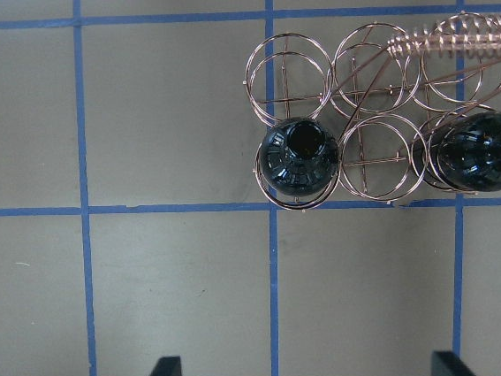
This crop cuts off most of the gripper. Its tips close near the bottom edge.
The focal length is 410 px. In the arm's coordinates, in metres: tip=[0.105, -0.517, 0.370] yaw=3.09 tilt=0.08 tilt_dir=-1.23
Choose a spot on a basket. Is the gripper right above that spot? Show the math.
Basket: at (448, 39)
Going straight down, the gripper lands at: (292, 251)
Gap right in the picture ≈ 0.073 m
Gap up in the picture ≈ 0.140 m
Picture right, in the arm's axes = (cos(yaw), sin(yaw)) = (cos(3.09), sin(3.09)) = (-0.999, 0.052)
Picture up, in the arm's axes = (-sin(yaw), cos(yaw)) = (-0.052, -0.999)
Move = gap right × picture right + gap up × picture up = 0.073 × (-0.999, 0.052) + 0.140 × (-0.052, -0.999) = (-0.080, -0.136) m
Goal = tip + move = (0.105, -0.517) + (-0.080, -0.136) = (0.025, -0.653) m
Length of the move = √((-0.080)² + (-0.136)²) = 0.158 m
Lined up (within 0.02 m)? 0.158 ≥ 0.02, so no
